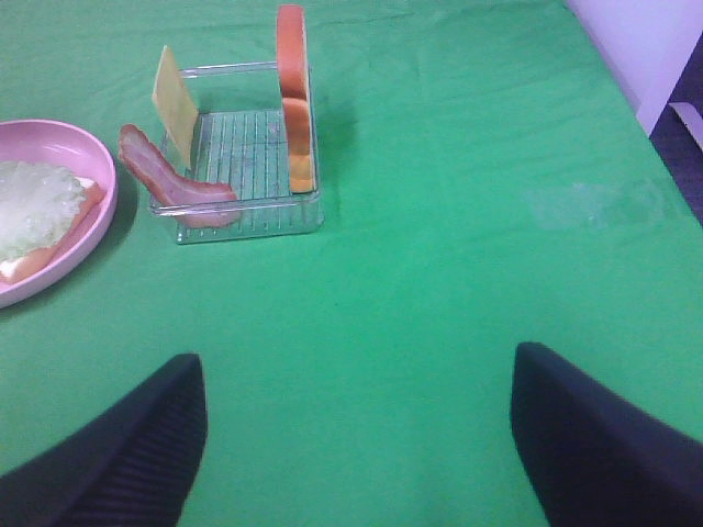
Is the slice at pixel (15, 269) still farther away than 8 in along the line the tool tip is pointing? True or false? true
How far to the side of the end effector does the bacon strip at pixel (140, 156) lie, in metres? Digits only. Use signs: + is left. 0.153
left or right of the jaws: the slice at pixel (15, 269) left
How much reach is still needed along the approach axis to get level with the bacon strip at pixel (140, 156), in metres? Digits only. 0.315
